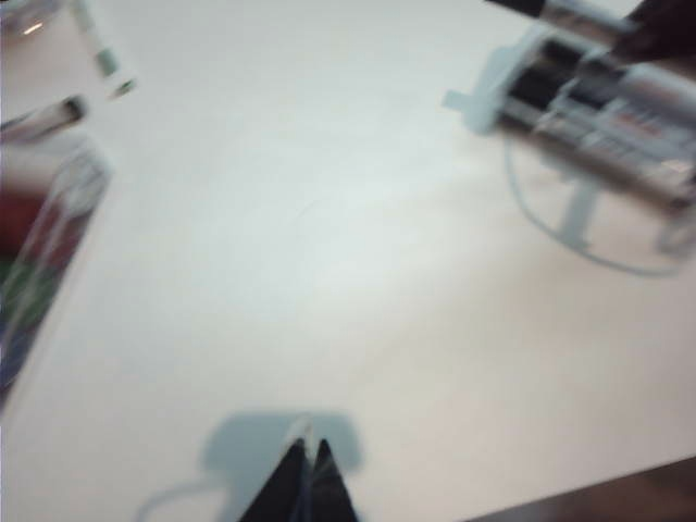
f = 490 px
- which of the surface at (467, 54) and the surface at (623, 321) does the camera see from farther away
Reply in plain English.
- That would be the surface at (467, 54).
- What's the z-distance of the surface at (262, 276) from the camera, in inches? Reply in plain English.
- 13.1 inches.
- I'd like to know how much farther the surface at (336, 117) is than the surface at (216, 437) from where the camera is. Answer in inches. Reply in plain English.
- My estimate is 3.2 inches.
- the surface at (163, 393) further than 9 inches from cam
Write 1 for yes and 0 for no.
- 1
- depth of the surface at (494, 270)
Answer in inches. Reply in plain English.
- The surface at (494, 270) sits about 12.8 inches away.
